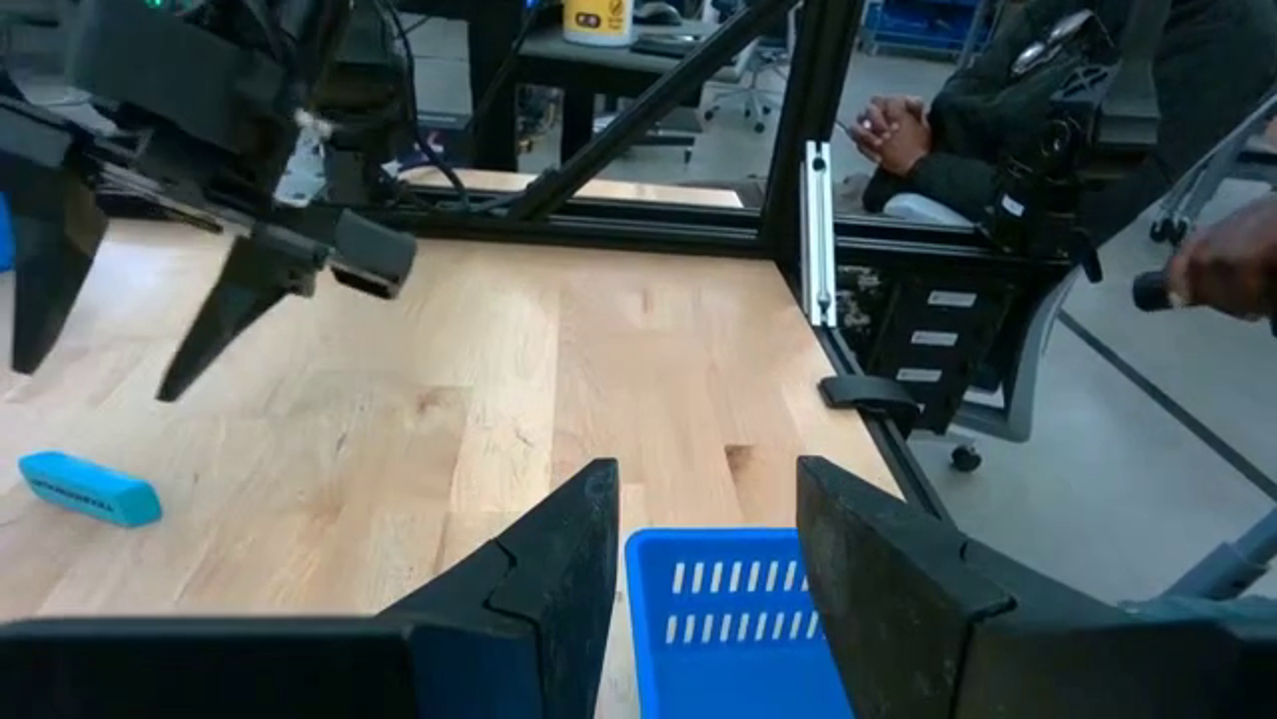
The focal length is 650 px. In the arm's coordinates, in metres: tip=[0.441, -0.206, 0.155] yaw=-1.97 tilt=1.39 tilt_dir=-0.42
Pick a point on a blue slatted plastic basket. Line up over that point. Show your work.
Blue slatted plastic basket: at (733, 660)
Spot straight below the gripper: below the image
Offset right in the image ≈ 0.043 m
Offset up in the image ≈ 0.070 m
Image right, in the arm's axes = (cos(yaw), sin(yaw)) = (cos(-1.97), sin(-1.97)) = (-0.389, -0.921)
Image up, in the arm's axes = (-sin(yaw), cos(yaw)) = (0.921, -0.389)
Move = offset right × image right + offset up × image up = 0.043 × (-0.389, -0.921) + 0.070 × (0.921, -0.389) = (0.048, -0.067) m
Target = tip + move = (0.441, -0.206) + (0.048, -0.067) = (0.489, -0.273) m
Length of the move = √(0.048² + (-0.067)²) = 0.082 m
Lined up before the move (within 0.02 m)? 0.082 ≥ 0.02, so no
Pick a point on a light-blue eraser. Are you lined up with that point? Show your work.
Light-blue eraser: at (86, 488)
Spot straight below the gripper: below the image
Offset right in the image ≈ -0.219 m
Offset up in the image ≈ 0.110 m
Image right, in the arm's axes = (cos(yaw), sin(yaw)) = (cos(-1.97), sin(-1.97)) = (-0.389, -0.921)
Image up, in the arm's axes = (-sin(yaw), cos(yaw)) = (0.921, -0.389)
Move = offset right × image right + offset up × image up = -0.219 × (-0.389, -0.921) + 0.110 × (0.921, -0.389) = (0.187, 0.159) m
Target = tip + move = (0.441, -0.206) + (0.187, 0.159) = (0.628, -0.047) m
Length of the move = √(0.187² + 0.159²) = 0.245 m
Lined up (within 0.02 m)? 0.245 ≥ 0.02, so no
